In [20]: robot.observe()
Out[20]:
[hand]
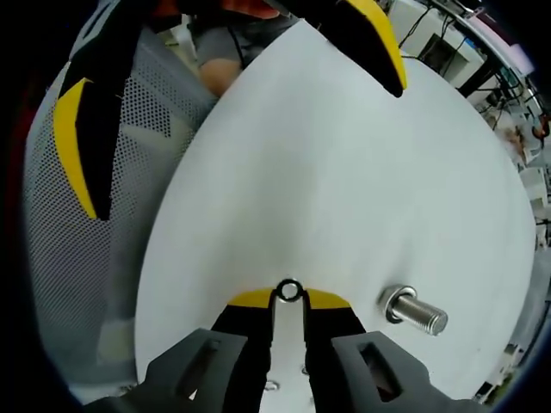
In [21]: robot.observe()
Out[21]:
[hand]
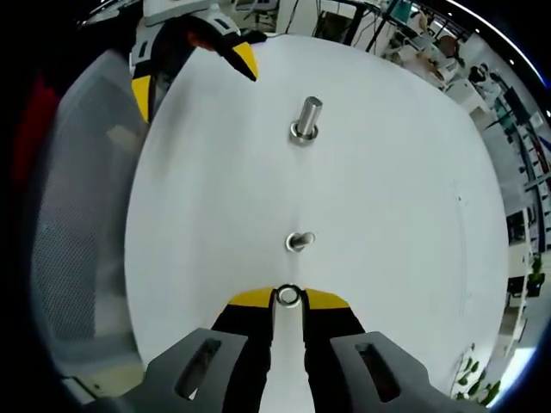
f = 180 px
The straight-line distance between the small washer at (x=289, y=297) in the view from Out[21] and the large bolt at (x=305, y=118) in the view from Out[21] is 18 cm.
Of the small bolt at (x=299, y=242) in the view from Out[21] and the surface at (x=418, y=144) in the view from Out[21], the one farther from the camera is the surface at (x=418, y=144) in the view from Out[21].
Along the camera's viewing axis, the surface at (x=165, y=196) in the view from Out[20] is 15 cm out.
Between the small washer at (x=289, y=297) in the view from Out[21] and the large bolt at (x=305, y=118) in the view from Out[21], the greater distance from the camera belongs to the large bolt.
